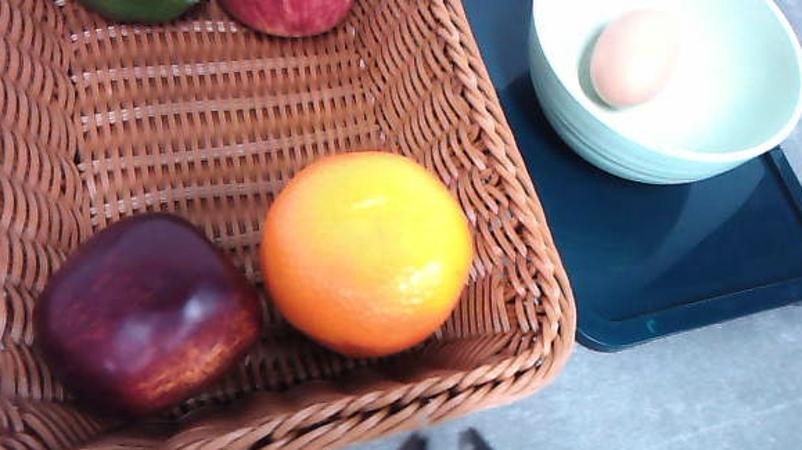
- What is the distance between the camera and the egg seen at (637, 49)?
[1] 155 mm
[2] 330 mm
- [2] 330 mm
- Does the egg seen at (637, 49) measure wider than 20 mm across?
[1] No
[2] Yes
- [2] Yes
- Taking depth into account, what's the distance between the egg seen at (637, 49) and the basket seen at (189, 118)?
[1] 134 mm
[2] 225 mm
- [2] 225 mm
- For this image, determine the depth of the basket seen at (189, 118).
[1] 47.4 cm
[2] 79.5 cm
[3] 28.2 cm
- [3] 28.2 cm
